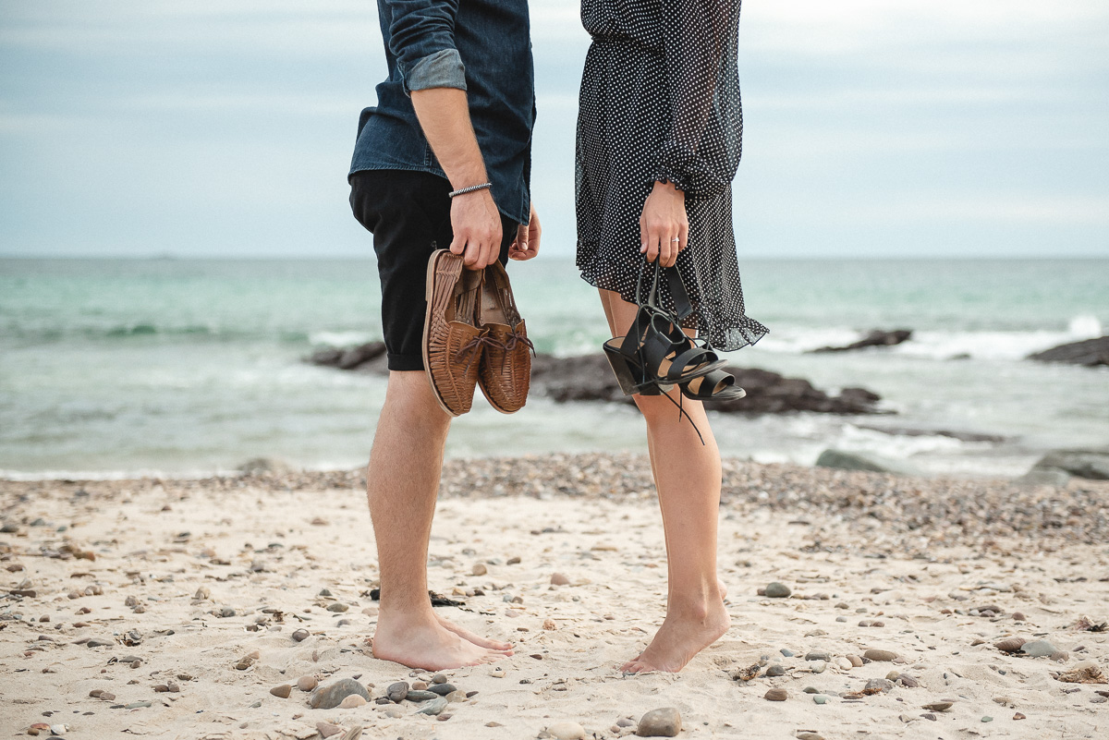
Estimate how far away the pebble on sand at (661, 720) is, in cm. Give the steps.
Endpoints: (638, 724), (681, 723)
Physical span ≈ 9.6 cm
Span in the image = √((681 - 638)² + (724 - 723)²) = 43 px
Focal length ≈ 840 px
Distance = focal length · physical span / span in the image = 840 · 9.6 / 43 = 187.5 cm
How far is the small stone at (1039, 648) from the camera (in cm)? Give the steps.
Endpoints: (1021, 650), (1057, 648)
Physical span ≈ 10.2 cm
Span in the image = √((1057 - 1021)² + (650 - 648)²) = 36 px
Distance = focal length · physical span / span in the image = 840 · 10.2 / 36 = 238.0 cm
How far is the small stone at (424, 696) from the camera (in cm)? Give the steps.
Endpoints: (405, 696), (438, 696)
Physical span ≈ 8.1 cm
Span in the image = 438 - 405 = 33 px
Distance = focal length · physical span / span in the image = 840 · 8.1 / 33 = 206.2 cm
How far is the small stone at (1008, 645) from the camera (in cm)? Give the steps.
Endpoints: (994, 643), (1025, 643)
Physical span ≈ 8.9 cm
Span in the image = 1025 - 994 = 31 px
Distance = focal length · physical span / span in the image = 840 · 8.9 / 31 = 241.2 cm
